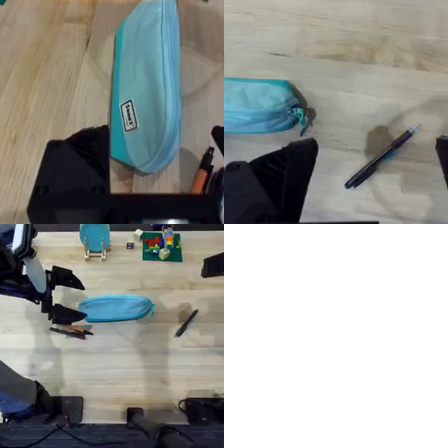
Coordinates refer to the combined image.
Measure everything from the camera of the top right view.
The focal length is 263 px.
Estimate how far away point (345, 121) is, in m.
0.403
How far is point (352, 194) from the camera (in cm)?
40.3
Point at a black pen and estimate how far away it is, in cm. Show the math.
Location: (381, 157)
Endpoints: (346, 188), (419, 126)
Size in pixels = √((419 - 346)² + (188 - 126)²) = 96 px
Actual size ≈ 14.4 cm
Depth = focal length · actual size / size in pixels = 263 · 14.4 / 96 = 39.5 cm
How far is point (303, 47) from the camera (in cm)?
41.1
